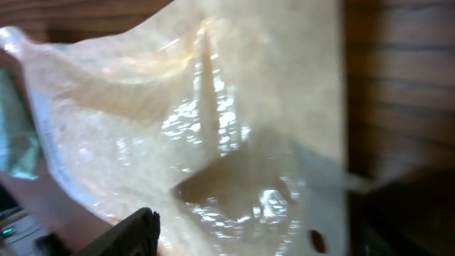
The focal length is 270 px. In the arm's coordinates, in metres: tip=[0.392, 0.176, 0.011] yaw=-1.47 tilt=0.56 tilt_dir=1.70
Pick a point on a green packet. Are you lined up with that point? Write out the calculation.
Green packet: pixel (19, 139)
Spot straight below the gripper: (273, 209)
Gap right in the picture ≈ -0.323 m
Gap up in the picture ≈ -0.070 m (measured in the arm's xy plane; from this camera angle, the point appears above the landing spot)
Picture right, in the arm's axes = (cos(yaw), sin(yaw)) = (cos(-1.47), sin(-1.47)) = (0.101, -0.995)
Picture up, in the arm's axes = (-sin(yaw), cos(yaw)) = (0.995, 0.101)
Move = gap right × picture right + gap up × picture up = -0.323 × (0.101, -0.995) + (-0.070) × (0.995, 0.101) = (-0.102, 0.314) m
New position = tip + move = (0.392, 0.176) + (-0.102, 0.314) = (0.290, 0.490) m
Distance to move = √((-0.102)² + 0.314²) = 0.330 m
Lined up (within 0.02 m)? 0.330 ≥ 0.02, so no
